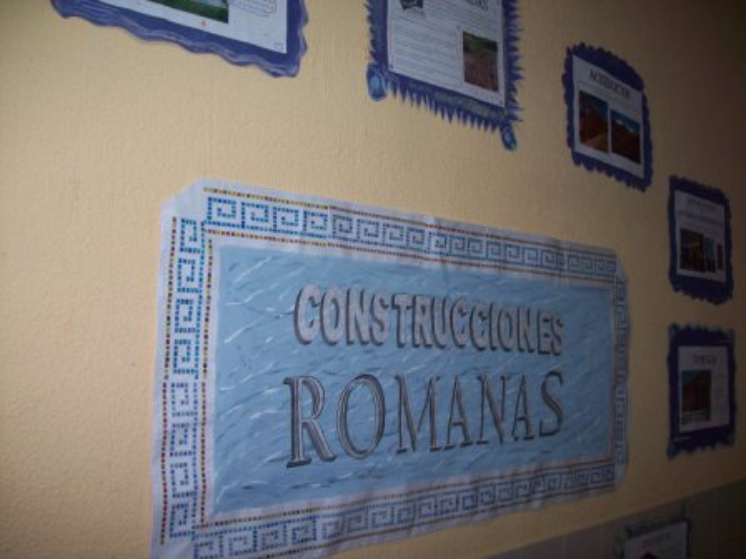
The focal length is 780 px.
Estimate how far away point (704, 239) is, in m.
2.017
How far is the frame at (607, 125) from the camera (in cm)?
171.7
